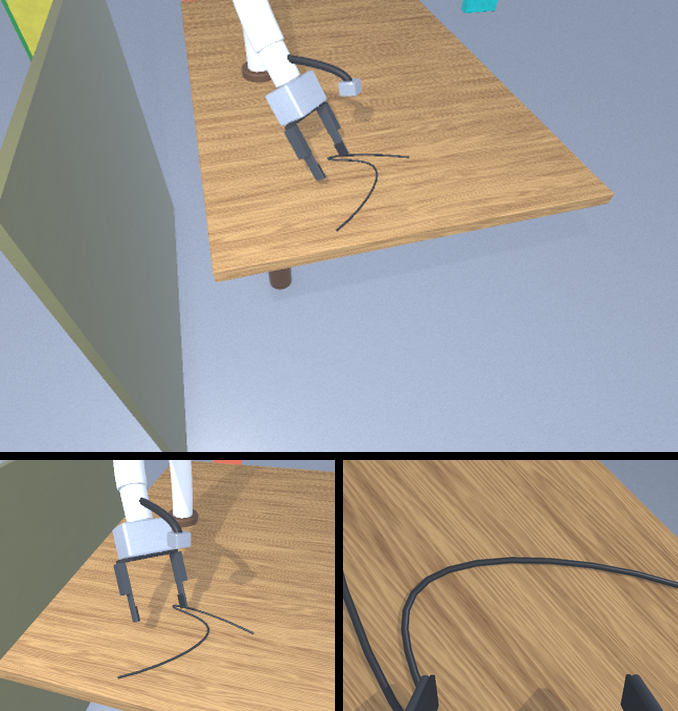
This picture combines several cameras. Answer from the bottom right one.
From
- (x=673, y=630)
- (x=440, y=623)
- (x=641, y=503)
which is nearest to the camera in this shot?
(x=440, y=623)

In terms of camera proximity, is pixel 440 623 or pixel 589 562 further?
pixel 589 562

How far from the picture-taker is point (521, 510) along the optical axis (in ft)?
0.65

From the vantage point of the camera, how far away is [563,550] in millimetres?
194

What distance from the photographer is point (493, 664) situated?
16.4cm

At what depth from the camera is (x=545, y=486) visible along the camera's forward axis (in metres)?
0.21

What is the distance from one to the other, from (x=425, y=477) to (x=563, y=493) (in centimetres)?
10.7

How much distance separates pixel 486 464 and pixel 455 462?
24 mm

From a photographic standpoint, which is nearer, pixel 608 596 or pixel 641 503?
pixel 608 596

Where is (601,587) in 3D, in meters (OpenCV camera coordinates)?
(0.067, 0.002, 0.190)

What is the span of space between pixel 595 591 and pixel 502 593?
68 millimetres

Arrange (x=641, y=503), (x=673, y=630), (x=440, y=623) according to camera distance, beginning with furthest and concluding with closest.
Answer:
1. (x=641, y=503)
2. (x=673, y=630)
3. (x=440, y=623)

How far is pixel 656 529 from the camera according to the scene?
0.21 meters

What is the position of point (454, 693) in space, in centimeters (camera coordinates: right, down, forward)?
(-3.4, 6.5, 15.6)

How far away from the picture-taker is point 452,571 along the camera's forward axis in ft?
0.57

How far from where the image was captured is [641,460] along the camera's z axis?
1438 mm

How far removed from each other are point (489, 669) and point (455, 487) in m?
0.13

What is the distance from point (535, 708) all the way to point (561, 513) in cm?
14.2

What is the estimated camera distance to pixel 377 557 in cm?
17.2

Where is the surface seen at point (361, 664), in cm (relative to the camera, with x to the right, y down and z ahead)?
(-8.8, 4.7, 15.3)

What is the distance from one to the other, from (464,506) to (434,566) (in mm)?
52

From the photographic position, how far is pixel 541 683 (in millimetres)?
165
